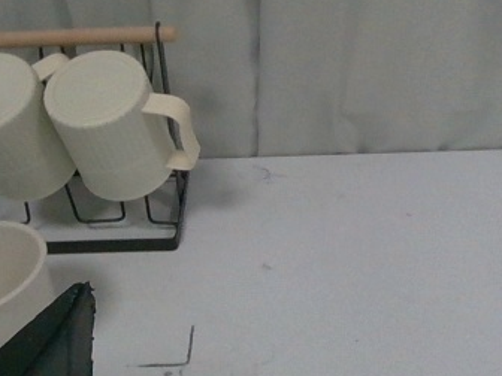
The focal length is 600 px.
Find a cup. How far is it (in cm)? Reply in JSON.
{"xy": [105, 109], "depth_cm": 41.0}
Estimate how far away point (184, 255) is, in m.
0.50
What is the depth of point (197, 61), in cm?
55.6
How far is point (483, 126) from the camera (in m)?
0.61
